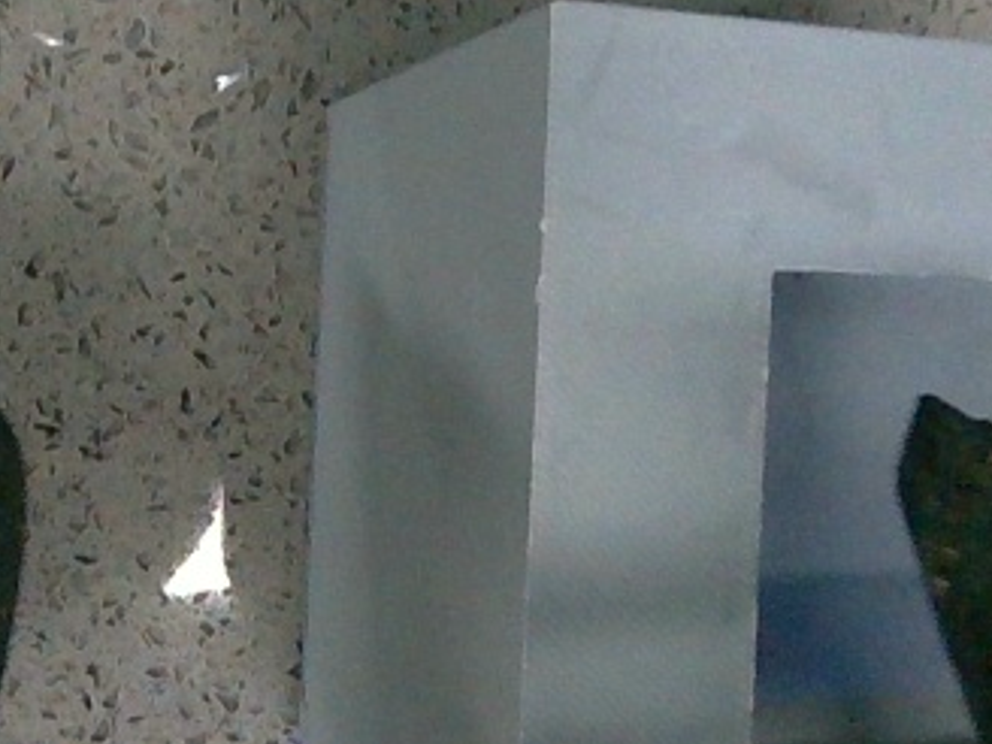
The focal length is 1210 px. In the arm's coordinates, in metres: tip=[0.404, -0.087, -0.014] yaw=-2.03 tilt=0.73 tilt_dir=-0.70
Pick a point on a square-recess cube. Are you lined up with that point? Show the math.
Square-recess cube: pixel (657, 261)
Where the gripper would land if lowered vertically: (453, 445)
Offset right in the picture ≈ 0.012 m
Offset up in the picture ≈ 0.015 m
Picture right, in the arm's axes = (cos(yaw), sin(yaw)) = (cos(-2.03), sin(-2.03)) = (-0.443, -0.896)
Picture up, in the arm's axes = (-sin(yaw), cos(yaw)) = (0.896, -0.443)
Move = offset right · picture right + offset up · picture up = 0.012 · (-0.443, -0.896) + 0.015 · (0.896, -0.443) = (0.008, -0.017) m
Goal = tip + move = (0.404, -0.087) + (0.008, -0.017) = (0.412, -0.104) m
Length of the move = √(0.008² + (-0.017)²) = 0.019 m
Lined up (within 0.02 m)? 0.019 < 0.02, so yes
